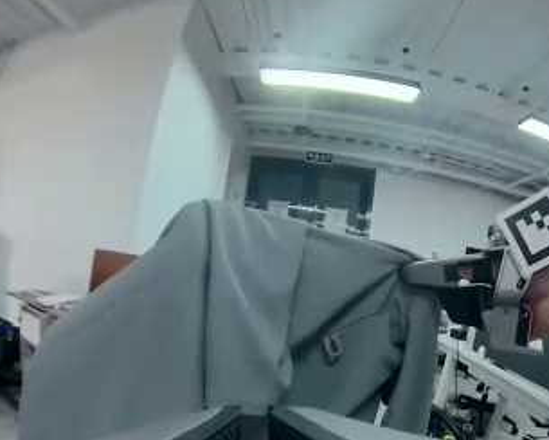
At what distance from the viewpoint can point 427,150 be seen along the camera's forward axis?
3.54 metres

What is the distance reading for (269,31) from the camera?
214.9cm

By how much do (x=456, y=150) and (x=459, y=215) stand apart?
4.207 feet

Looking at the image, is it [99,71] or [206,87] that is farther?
[206,87]

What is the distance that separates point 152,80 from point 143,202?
0.82m

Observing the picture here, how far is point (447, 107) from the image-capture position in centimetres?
262.9

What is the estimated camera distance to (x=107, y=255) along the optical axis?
56.68 inches

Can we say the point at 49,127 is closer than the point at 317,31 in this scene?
Yes

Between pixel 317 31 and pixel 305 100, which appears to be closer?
pixel 317 31

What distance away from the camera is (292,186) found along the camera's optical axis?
427.5cm

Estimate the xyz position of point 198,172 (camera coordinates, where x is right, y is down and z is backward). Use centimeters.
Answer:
(-63.4, -41.6, -228.3)

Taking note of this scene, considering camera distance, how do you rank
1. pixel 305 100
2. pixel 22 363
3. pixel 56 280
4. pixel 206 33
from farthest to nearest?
pixel 305 100 → pixel 206 33 → pixel 56 280 → pixel 22 363

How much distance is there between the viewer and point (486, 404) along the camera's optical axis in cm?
161.2

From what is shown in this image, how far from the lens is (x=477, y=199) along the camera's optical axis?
383.7 cm

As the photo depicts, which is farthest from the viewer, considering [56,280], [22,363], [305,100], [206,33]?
[305,100]

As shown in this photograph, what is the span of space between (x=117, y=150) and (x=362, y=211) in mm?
3432

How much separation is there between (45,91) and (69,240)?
4.308 feet

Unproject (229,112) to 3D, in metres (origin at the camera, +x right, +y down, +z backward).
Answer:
(-0.470, -1.168, -2.905)

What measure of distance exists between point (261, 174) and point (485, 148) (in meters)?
3.06

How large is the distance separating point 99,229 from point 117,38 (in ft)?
4.74

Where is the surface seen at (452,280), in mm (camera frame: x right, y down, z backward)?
(200, 60, -272)

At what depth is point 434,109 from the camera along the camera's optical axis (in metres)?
2.73

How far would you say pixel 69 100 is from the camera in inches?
66.04
